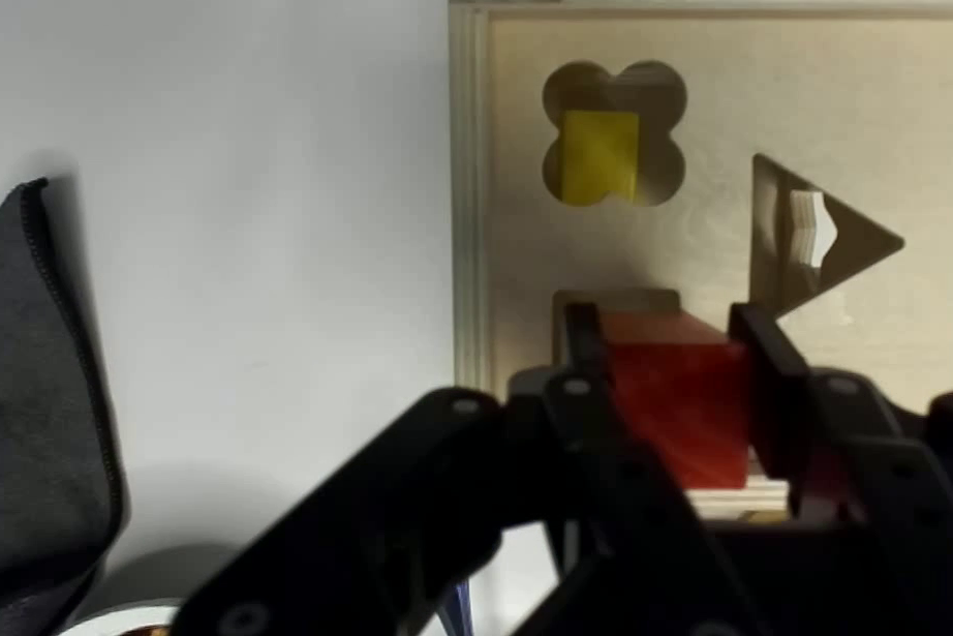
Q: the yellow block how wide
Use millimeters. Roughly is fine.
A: ~20 mm
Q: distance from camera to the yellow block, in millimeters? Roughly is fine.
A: ~200 mm
